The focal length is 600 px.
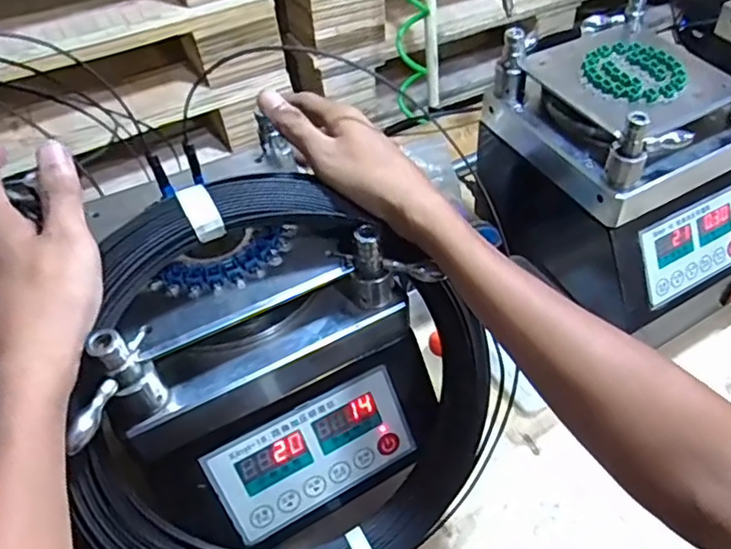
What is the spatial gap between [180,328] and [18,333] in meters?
0.098

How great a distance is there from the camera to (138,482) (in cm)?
43.5

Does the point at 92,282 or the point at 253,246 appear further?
the point at 253,246

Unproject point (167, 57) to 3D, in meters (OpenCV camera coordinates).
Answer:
(-0.288, -0.324, 0.996)

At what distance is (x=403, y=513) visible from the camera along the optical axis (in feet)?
1.567

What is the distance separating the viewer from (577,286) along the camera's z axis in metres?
0.644

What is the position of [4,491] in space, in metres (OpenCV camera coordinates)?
(-0.157, 0.098, 0.291)

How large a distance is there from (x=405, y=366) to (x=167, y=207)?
0.213 metres

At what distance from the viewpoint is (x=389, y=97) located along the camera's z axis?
1.101 meters

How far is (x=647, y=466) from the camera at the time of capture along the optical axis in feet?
1.044

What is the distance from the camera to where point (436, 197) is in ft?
1.308

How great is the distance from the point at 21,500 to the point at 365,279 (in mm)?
239

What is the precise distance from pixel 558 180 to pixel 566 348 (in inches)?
12.11

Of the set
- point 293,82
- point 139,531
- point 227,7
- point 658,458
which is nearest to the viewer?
point 658,458

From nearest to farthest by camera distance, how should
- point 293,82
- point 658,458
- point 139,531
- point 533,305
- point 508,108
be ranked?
point 658,458 → point 533,305 → point 139,531 → point 508,108 → point 293,82

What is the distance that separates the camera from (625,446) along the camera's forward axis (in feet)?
1.067

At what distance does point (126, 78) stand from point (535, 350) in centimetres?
83.3

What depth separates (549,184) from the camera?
0.621m

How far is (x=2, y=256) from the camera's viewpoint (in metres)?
0.368

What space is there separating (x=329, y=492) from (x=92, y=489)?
174 millimetres

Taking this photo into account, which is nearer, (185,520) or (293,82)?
(185,520)

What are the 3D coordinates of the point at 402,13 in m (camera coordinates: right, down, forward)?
(0.071, -0.447, 1.073)

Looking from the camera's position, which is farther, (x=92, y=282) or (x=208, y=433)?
(x=208, y=433)
